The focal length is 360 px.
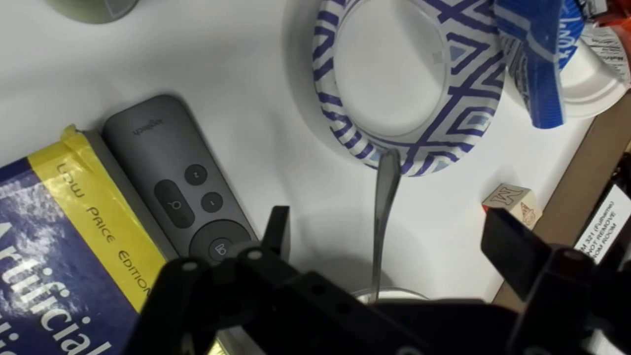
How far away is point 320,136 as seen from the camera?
0.251 meters

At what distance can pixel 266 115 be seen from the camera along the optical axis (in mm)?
235

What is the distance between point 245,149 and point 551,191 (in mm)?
304

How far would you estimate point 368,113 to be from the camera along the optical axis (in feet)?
0.857

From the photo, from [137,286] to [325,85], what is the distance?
5.77 inches

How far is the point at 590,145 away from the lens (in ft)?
1.155

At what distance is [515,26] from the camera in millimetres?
223

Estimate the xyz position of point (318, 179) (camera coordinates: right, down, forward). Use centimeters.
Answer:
(0.0, 0.1, 25.6)

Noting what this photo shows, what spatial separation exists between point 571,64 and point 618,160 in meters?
0.097

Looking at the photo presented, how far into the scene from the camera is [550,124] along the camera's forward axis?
0.232 metres

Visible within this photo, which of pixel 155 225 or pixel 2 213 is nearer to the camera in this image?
pixel 2 213

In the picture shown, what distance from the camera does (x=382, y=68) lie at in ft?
0.856

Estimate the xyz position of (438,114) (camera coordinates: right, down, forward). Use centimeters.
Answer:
(9.3, -5.0, 28.0)

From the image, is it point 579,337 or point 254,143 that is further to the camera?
point 254,143

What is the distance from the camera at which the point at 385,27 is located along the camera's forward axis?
25.6cm

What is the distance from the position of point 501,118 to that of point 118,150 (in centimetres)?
29.6

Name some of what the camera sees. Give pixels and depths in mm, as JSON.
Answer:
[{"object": "grey remote", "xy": [167, 148], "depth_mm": 209}, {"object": "letter cube", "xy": [508, 197], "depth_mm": 309}, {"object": "handle", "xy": [384, 207], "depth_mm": 169}, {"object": "patterned bowl", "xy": [468, 103], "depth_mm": 270}]

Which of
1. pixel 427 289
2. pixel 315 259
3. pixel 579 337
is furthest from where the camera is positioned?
pixel 427 289
